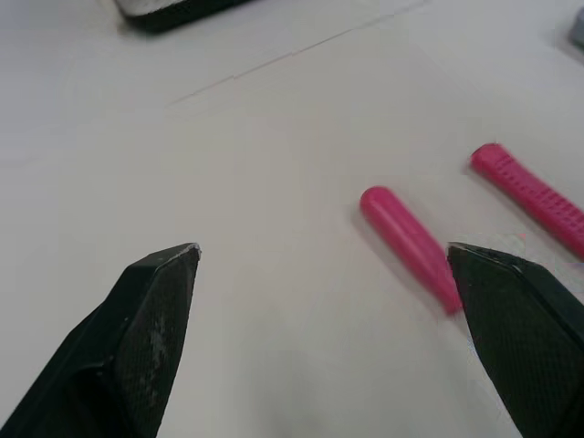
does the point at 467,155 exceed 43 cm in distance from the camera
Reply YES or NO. NO
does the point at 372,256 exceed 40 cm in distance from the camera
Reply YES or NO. NO
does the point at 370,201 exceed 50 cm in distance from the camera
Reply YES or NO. NO
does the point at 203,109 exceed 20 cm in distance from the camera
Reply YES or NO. YES
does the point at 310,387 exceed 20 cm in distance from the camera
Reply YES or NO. NO
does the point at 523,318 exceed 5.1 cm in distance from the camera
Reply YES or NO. YES
